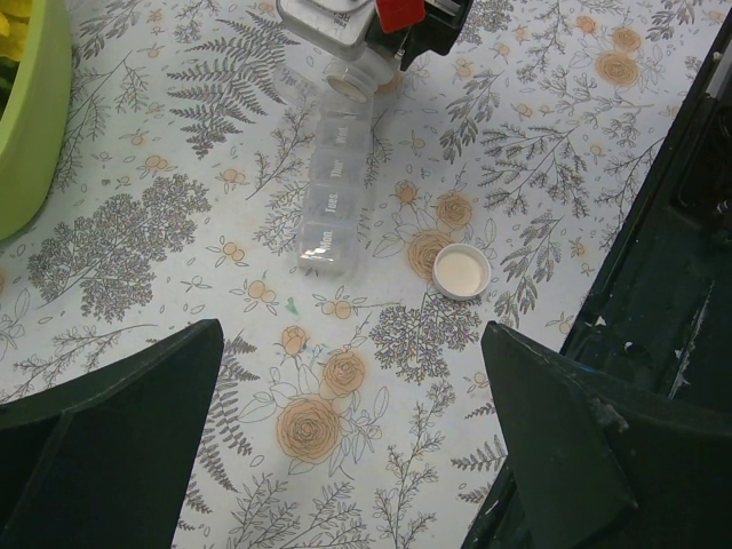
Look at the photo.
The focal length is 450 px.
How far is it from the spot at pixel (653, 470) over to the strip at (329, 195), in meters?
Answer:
0.266 m
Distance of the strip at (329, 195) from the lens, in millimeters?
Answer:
310 mm
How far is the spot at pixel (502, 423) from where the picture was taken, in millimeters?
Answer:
131 mm
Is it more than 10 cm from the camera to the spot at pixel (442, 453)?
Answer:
yes
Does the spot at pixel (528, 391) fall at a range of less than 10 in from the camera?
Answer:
yes
